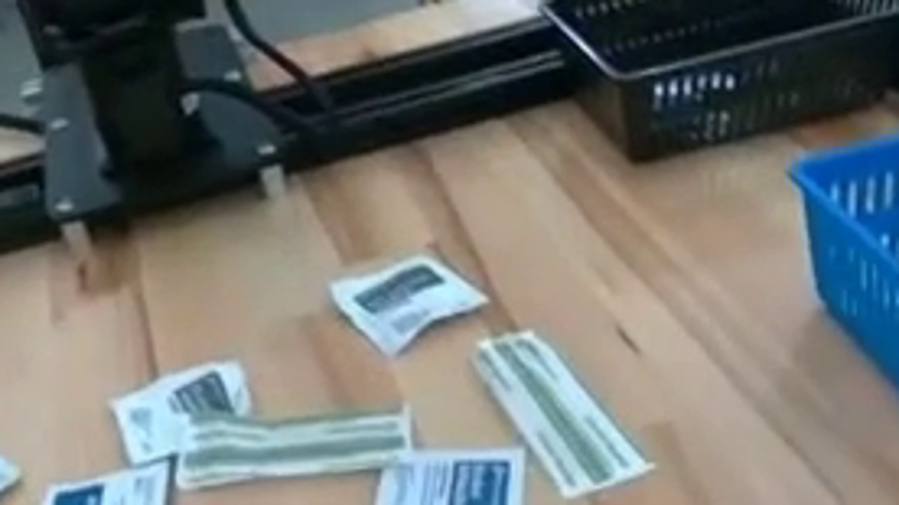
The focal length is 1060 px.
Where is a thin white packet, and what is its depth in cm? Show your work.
Position in the image: (412, 294)
Endpoints: (353, 324), (451, 271)
Size in pixels = sqrt((451 - 353)**2 + (324 - 271)**2) = 111 px
Physical size ~ 5.1 cm
Distance = focal length * physical size / size in pixels = 1060 * 5.1 / 111 = 48.7 cm
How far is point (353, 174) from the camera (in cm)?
55.5
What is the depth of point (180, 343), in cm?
46.6
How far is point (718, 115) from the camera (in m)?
0.496
